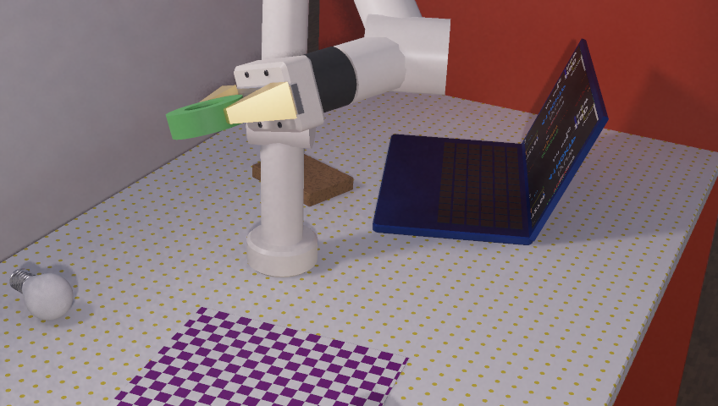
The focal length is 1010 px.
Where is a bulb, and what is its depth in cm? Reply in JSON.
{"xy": [43, 293], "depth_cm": 108.7}
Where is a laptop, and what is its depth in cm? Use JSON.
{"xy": [494, 172], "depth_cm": 147.2}
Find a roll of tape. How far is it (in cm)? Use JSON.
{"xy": [201, 117], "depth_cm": 75.7}
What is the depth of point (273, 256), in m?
1.20
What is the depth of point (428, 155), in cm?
151.7
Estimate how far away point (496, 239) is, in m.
1.30
